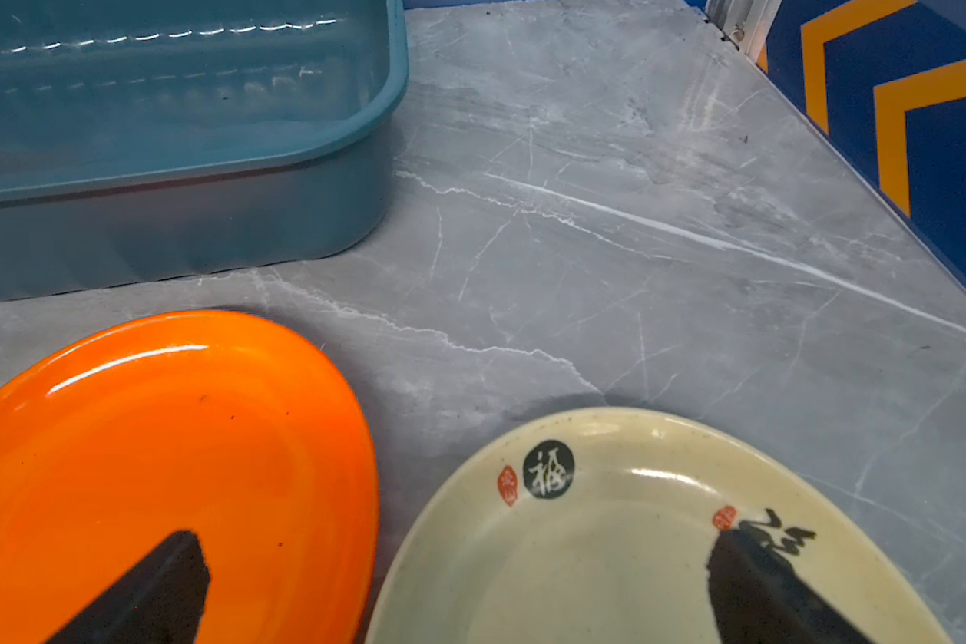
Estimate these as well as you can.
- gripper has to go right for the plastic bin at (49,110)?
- Nope.
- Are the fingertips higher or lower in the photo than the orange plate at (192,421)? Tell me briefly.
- The fingertips are lower in the photo.
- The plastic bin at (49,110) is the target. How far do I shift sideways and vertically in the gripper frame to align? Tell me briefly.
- Move the gripper 9.4 inches left and 0.9 inches up.
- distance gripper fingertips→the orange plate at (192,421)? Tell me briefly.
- My estimate: 5.2 inches.
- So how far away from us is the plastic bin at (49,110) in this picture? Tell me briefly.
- I'd say 12.2 inches.
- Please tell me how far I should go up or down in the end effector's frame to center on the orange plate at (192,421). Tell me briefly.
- The gripper should go 1.8 inches down.
